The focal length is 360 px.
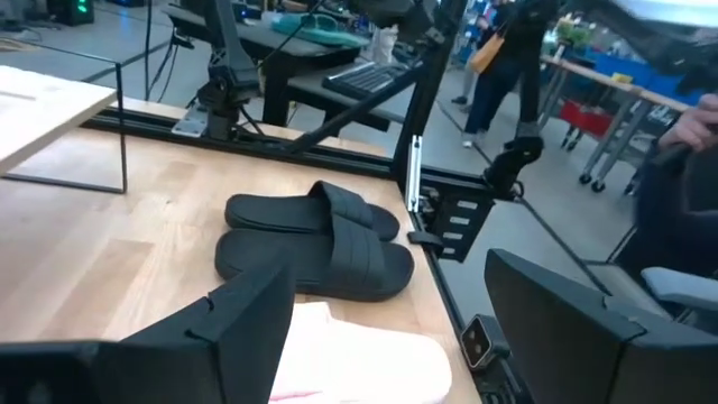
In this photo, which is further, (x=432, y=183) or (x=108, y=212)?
(x=432, y=183)

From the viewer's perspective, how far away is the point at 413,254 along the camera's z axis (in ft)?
1.816

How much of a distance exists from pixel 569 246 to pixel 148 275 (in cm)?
264.1

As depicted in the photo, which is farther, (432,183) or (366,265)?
(432,183)

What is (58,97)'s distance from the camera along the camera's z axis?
39.5 cm

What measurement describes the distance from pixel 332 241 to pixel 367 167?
0.318m

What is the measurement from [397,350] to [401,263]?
0.143 m

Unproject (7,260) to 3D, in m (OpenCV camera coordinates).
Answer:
(-0.374, 0.058, 0.379)

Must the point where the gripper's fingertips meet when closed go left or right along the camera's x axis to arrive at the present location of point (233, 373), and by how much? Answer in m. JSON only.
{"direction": "left", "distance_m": 0.033}

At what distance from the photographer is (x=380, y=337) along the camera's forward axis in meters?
0.366

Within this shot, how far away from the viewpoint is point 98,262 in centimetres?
40.6

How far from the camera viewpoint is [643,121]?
335.4 centimetres

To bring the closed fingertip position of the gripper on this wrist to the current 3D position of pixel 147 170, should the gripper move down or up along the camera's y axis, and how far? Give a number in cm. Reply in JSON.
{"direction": "up", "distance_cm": 7.7}

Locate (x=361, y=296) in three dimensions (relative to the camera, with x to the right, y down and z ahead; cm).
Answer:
(0.0, 10.8, 43.1)

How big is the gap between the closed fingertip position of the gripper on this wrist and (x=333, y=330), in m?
0.270

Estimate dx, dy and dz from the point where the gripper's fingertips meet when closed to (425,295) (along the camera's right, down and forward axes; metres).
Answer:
(0.074, 0.099, 0.367)

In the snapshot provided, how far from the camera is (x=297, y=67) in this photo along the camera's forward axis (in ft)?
3.400

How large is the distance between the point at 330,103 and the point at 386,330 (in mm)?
749

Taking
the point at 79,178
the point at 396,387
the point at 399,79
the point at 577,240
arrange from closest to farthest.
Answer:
the point at 396,387, the point at 79,178, the point at 399,79, the point at 577,240

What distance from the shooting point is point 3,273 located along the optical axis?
1.197 feet

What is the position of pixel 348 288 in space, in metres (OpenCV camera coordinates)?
(-0.016, 0.097, 0.422)

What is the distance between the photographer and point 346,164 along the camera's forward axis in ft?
2.478

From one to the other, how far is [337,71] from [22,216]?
3.052 ft

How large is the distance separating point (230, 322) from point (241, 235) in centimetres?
40.9

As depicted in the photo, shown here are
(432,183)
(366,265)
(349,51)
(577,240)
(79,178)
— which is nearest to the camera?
(366,265)

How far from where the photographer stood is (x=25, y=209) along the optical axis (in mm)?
448

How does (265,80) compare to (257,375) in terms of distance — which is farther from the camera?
(265,80)
